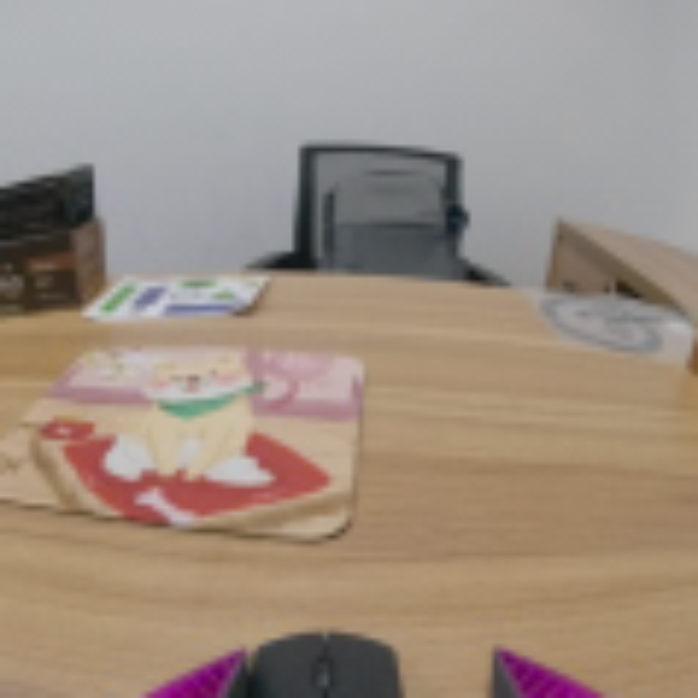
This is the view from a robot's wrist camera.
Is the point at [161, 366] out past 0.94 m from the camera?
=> Nope
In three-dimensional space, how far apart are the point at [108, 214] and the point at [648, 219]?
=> Around 1.95 m
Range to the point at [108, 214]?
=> Around 1.69 m
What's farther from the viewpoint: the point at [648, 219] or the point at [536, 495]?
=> The point at [648, 219]
